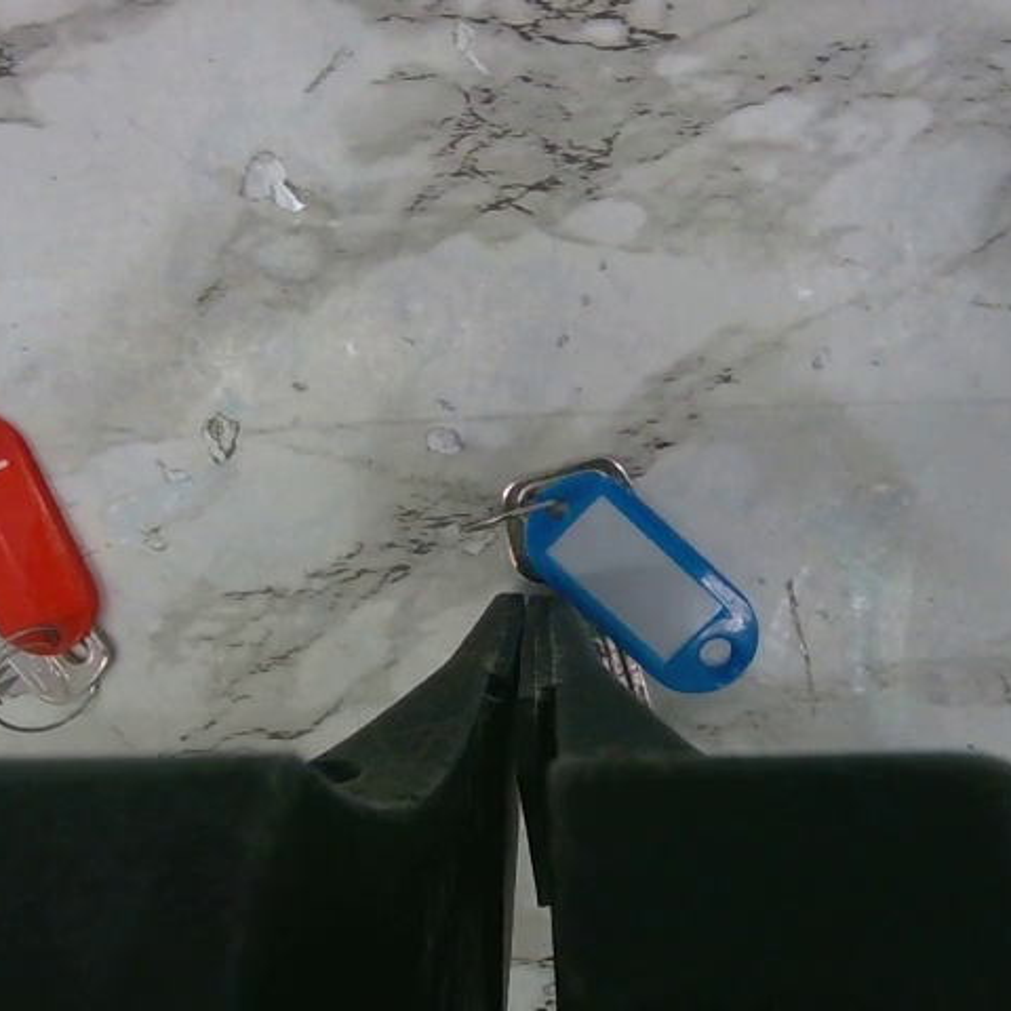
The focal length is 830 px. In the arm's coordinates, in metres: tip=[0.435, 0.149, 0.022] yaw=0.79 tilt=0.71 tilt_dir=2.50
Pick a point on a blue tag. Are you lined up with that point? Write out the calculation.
Blue tag: pixel (601, 548)
Going straight down, the gripper lands at: (531, 605)
Gap right in the picture ~ 0.013 m
Gap up in the picture ~ 0.011 m
Picture right, in the arm's axes = (cos(yaw), sin(yaw)) = (cos(0.79), sin(0.79)) = (0.704, 0.710)
Picture up, in the arm's axes = (-sin(yaw), cos(yaw)) = (-0.710, 0.704)
Move = gap right * picture right + gap up * picture up = 0.013 * (0.704, 0.710) + 0.011 * (-0.710, 0.704) = (0.001, 0.017) m
Goal = tip + move = (0.435, 0.149) + (0.001, 0.017) = (0.436, 0.166) m
Distance to move = sqrt(0.001**2 + 0.017**2) = 0.017 m
Lined up (within 0.02 m)? 0.017 < 0.02, so yes
